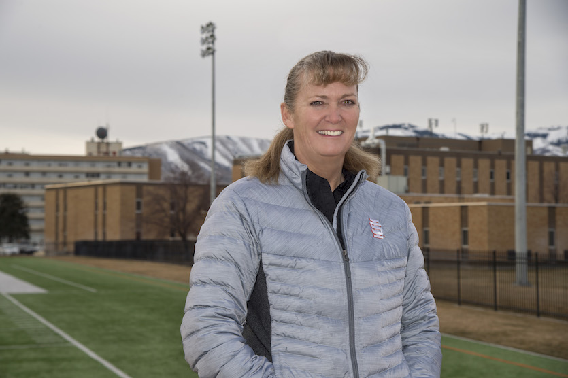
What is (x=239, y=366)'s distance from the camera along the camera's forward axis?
7.21ft

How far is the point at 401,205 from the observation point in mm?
2865

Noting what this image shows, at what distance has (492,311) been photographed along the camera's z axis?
2059cm

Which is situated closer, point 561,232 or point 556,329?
point 556,329

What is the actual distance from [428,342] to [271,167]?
0.89 m

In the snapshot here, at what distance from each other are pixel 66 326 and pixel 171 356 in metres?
5.61

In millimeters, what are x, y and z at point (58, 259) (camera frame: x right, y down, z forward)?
(-21996, 6857, 68438)

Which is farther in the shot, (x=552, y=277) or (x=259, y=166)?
(x=552, y=277)

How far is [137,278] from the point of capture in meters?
37.4

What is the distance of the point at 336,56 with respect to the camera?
255cm

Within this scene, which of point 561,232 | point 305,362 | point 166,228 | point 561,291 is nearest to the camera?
point 305,362

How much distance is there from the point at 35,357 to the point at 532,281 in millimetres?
21738

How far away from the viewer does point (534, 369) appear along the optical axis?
12.6 m

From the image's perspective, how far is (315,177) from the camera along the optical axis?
2.65 metres

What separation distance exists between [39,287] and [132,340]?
16474mm

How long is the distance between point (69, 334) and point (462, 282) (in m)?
13.8

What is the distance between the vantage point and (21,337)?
16.7m

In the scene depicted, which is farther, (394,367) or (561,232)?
(561,232)

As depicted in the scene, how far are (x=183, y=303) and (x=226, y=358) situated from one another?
75.6 feet

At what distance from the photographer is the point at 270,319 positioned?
244cm

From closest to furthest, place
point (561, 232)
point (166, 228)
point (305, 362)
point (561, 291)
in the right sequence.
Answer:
point (305, 362), point (561, 291), point (561, 232), point (166, 228)

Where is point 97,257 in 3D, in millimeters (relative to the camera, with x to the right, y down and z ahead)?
(-17507, 6421, 66000)

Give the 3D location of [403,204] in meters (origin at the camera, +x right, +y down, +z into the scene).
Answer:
(0.49, 0.06, 2.88)
